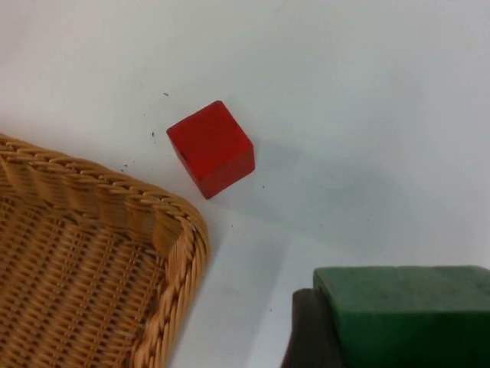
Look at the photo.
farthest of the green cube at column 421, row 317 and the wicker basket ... The wicker basket
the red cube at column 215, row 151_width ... 49 millimeters
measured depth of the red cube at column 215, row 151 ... 341 millimeters
